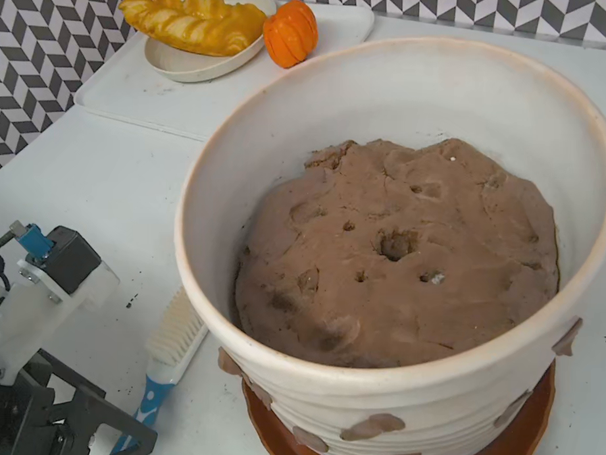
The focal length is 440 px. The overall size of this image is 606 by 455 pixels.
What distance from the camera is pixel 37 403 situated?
22.2 cm

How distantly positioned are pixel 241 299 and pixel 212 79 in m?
0.423

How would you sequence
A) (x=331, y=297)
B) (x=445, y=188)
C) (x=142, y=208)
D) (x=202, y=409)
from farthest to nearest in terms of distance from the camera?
(x=142, y=208)
(x=202, y=409)
(x=445, y=188)
(x=331, y=297)

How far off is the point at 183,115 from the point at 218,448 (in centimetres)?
38.8

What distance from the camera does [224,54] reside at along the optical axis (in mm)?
621

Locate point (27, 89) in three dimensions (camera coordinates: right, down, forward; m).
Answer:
(-0.402, -0.186, 0.616)

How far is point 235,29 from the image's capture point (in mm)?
619

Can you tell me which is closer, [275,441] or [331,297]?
[331,297]

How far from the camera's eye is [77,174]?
51.9 cm

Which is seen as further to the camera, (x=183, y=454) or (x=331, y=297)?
(x=183, y=454)

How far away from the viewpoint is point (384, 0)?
2.107ft

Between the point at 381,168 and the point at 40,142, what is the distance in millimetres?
500

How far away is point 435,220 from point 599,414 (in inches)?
6.61

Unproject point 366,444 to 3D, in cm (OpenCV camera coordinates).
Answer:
(2.8, 9.3, 19.9)

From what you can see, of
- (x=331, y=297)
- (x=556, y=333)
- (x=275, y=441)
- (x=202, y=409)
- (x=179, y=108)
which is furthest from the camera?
(x=179, y=108)

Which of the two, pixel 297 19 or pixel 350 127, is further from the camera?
pixel 297 19

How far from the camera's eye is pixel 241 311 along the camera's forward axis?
0.797 feet

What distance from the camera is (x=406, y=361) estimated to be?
0.674 feet

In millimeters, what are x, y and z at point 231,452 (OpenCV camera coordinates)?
(-52, 152, 301)

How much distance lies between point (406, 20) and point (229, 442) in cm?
54.7

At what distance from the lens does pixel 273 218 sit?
277 millimetres

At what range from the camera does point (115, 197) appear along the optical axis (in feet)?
1.588

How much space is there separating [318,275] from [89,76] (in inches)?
24.40
